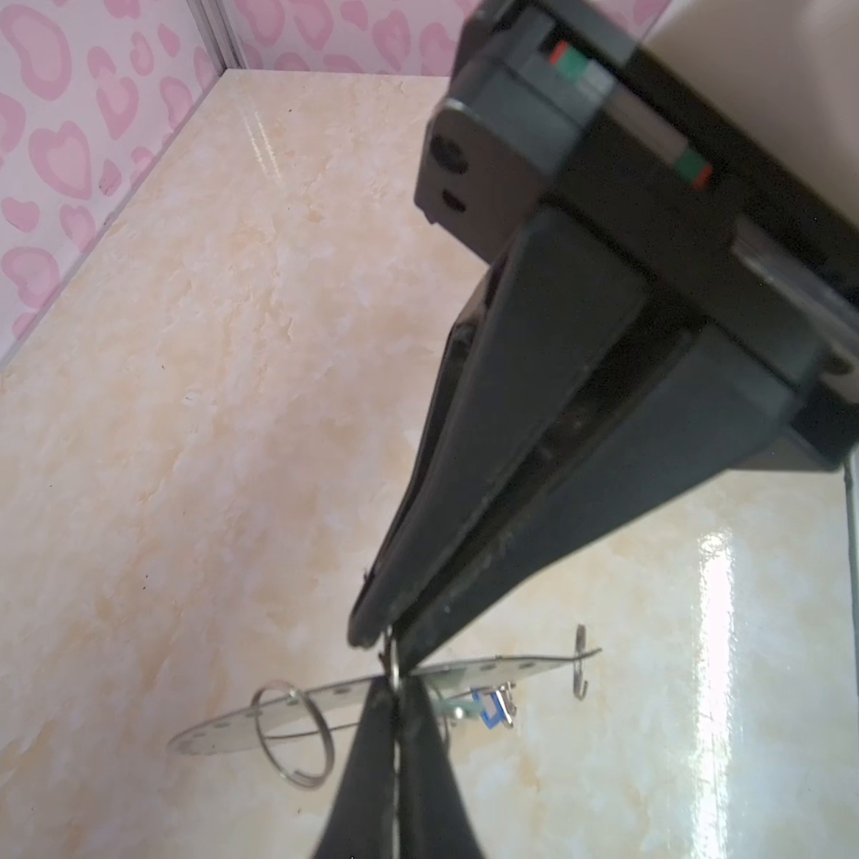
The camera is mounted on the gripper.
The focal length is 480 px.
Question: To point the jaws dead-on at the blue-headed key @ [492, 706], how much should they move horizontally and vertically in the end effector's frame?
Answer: Right: 5.8 centimetres / down: 18.3 centimetres

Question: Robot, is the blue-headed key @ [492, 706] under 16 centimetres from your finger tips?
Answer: No

